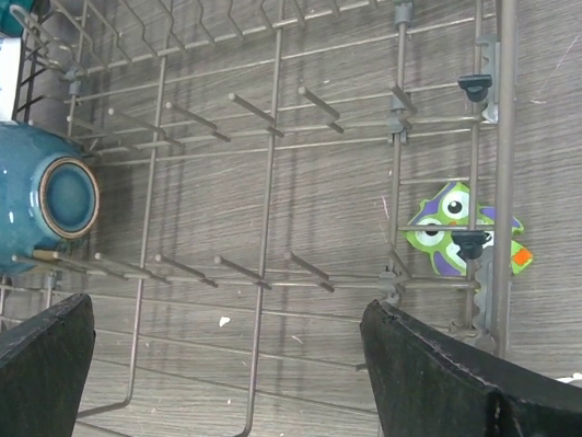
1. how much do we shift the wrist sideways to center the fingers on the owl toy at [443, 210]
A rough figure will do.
Right: 13 cm.
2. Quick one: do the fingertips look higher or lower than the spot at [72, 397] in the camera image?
Higher.
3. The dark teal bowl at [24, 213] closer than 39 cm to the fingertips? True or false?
True.
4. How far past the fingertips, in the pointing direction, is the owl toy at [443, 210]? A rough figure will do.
12 cm.
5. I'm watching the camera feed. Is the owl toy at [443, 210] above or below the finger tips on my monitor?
Above.
